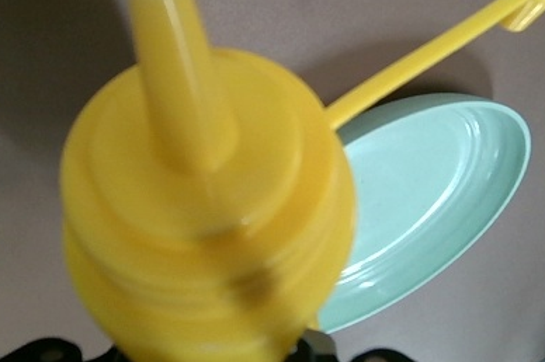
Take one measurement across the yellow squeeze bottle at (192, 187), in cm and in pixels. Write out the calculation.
Real span ≈ 5.2 cm
Edges: (83, 300), (298, 80)
Apparent span = √((298 − 83)² + (300 − 80)²) = 308 px
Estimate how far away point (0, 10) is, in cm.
15.8
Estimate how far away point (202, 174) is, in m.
0.09
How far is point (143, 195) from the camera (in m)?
0.08
